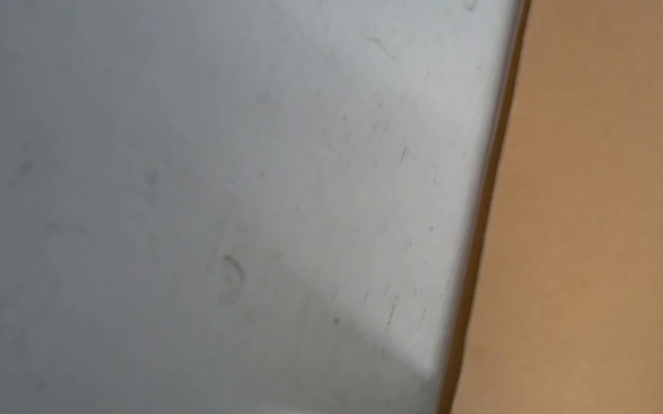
- What's the camera depth reading for point (80, 226)?
A) 7 centimetres B) 13 centimetres
- A
- What depth does the camera see the file bag near (614, 249) at?
A) 11 centimetres B) 22 centimetres C) 6 centimetres D) 41 centimetres
- A
- i need the depth for point (292, 78)
A) 26 centimetres B) 14 centimetres C) 8 centimetres D) 4 centimetres
- C
- Depth reading at point (608, 294)?
A) 11 centimetres B) 27 centimetres C) 18 centimetres D) 42 centimetres
- A
- Point (80, 226) is how far from the file bag near (614, 249)?
A) 8 centimetres B) 15 centimetres
- B
- In three-dimensional space, how far apart are point (428, 37) and point (298, 28)?
A) 5 centimetres B) 3 centimetres
- B
- What distance is point (428, 37) from the camera at?
A) 2 centimetres B) 9 centimetres C) 4 centimetres
- B
